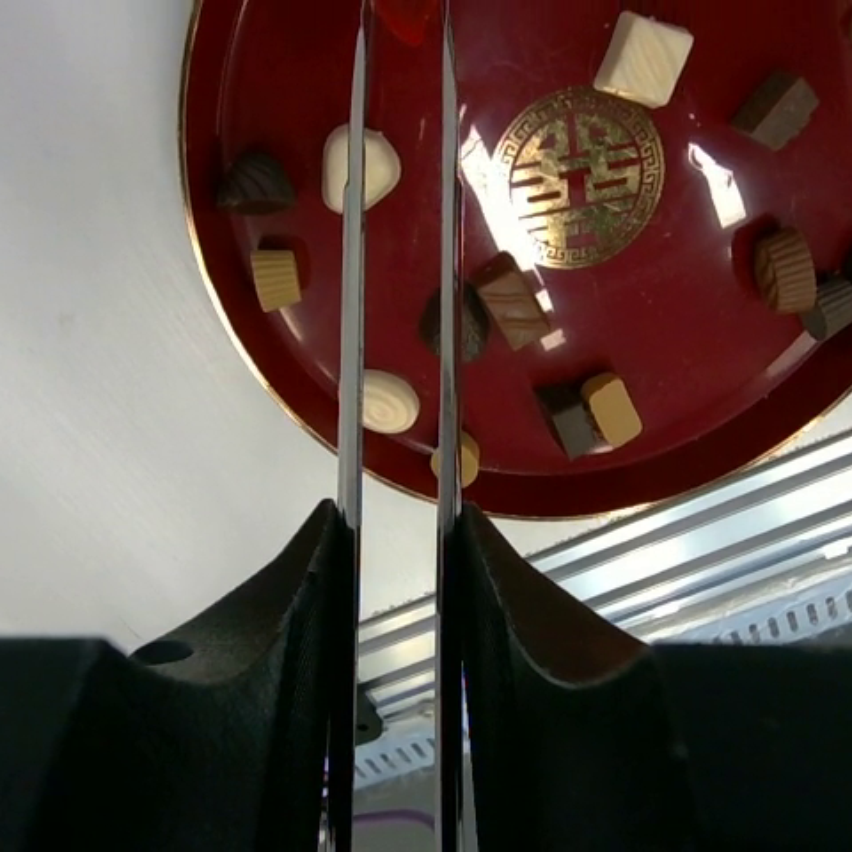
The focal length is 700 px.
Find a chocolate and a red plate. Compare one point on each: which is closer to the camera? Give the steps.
Chocolate: at (776, 114), depth ≈ 24.8 cm
Red plate: at (725, 377), depth ≈ 32.0 cm
Compare the depths: 24.8 < 32.0
Answer: chocolate
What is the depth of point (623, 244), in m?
0.29
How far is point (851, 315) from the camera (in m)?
0.29
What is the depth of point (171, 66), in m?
0.26
